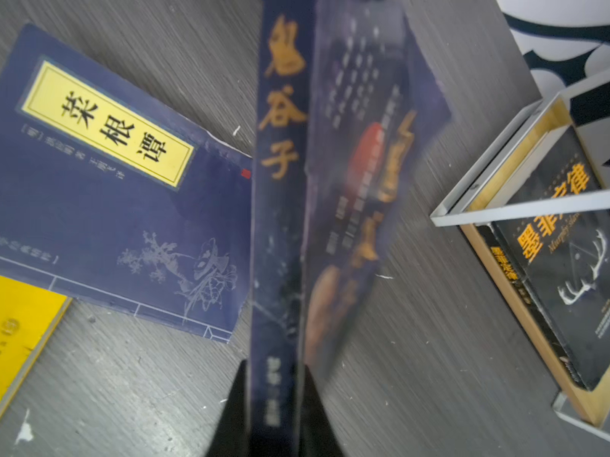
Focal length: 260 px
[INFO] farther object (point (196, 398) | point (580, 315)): Point (580, 315).
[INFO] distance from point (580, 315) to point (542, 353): 0.05 meters.
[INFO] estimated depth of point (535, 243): 0.26 meters.
